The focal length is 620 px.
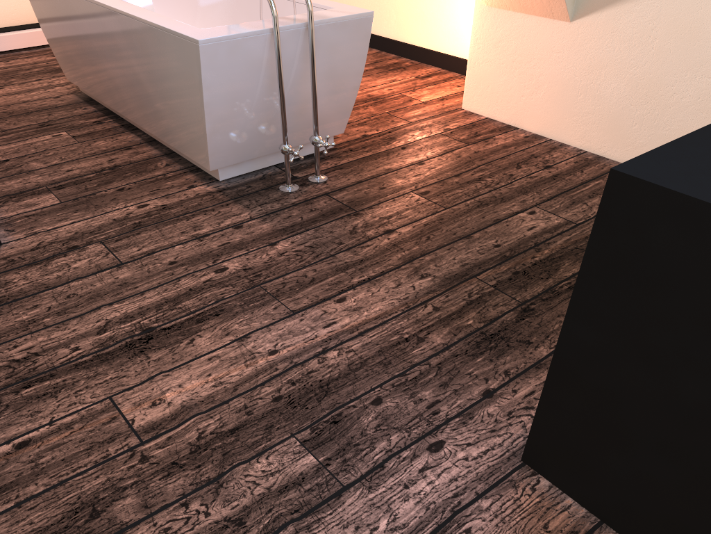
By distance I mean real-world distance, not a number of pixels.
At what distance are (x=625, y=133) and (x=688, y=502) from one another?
215 cm

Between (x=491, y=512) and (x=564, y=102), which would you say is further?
(x=564, y=102)

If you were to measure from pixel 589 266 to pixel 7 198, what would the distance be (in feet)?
8.10

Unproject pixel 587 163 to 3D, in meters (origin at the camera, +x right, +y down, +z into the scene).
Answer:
(1.11, -0.61, 2.93)

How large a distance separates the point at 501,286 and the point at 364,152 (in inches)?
49.1

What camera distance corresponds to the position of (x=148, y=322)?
1924 millimetres

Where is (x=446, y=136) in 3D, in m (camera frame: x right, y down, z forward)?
(0.48, -0.81, 3.22)

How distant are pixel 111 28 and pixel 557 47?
6.80 feet

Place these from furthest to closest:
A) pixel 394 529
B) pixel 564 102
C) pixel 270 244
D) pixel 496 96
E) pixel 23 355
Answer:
pixel 496 96 → pixel 564 102 → pixel 270 244 → pixel 23 355 → pixel 394 529

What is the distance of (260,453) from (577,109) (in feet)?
7.78

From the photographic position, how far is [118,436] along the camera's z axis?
1555 millimetres

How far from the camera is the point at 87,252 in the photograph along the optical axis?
2.26m

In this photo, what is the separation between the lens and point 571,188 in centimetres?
271

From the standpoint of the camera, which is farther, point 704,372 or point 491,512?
point 491,512

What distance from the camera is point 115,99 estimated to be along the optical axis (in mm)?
3157

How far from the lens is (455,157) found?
9.81 feet

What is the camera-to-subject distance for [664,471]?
116 centimetres

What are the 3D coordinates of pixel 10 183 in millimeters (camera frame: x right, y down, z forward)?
(-1538, -479, 2739)

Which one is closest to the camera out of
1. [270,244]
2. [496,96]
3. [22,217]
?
[270,244]

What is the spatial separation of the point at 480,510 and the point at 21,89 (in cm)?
387

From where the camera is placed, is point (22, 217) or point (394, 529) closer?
point (394, 529)

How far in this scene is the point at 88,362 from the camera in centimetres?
177

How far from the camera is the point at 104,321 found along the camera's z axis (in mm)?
1928
